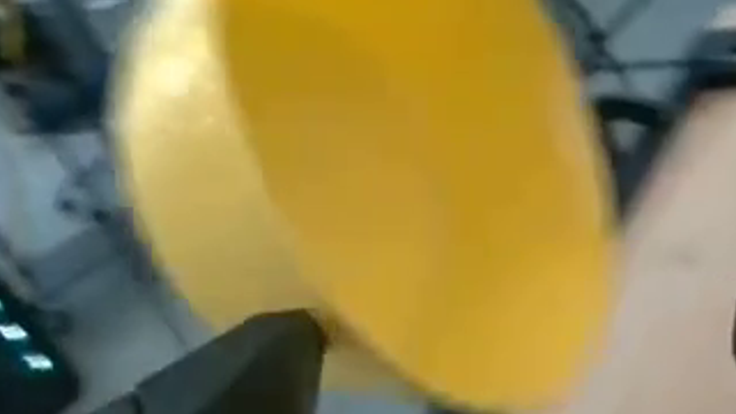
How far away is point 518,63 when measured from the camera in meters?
0.193

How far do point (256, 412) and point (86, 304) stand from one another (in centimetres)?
306.4

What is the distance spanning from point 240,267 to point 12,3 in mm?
2689

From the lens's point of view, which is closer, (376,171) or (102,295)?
(376,171)

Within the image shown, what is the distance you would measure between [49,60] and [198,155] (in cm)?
289.9

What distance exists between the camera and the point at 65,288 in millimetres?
3030

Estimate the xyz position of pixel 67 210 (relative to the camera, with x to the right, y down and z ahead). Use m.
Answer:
(-1.396, 0.013, 3.674)

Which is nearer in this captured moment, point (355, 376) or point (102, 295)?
point (355, 376)

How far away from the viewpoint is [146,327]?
260.0 cm

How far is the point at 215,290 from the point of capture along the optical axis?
0.117 meters

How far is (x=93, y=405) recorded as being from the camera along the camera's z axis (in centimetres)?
233.3

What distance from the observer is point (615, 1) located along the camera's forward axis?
3.177 metres

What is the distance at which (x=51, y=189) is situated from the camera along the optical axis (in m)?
3.684

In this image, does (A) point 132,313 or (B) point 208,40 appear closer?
(B) point 208,40

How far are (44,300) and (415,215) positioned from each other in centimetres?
307.3

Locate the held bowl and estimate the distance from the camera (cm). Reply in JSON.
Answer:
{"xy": [380, 111], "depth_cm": 18.4}

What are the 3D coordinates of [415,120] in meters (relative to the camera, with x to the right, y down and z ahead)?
(0.012, -0.022, 0.189)

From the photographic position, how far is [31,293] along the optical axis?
301.5 centimetres
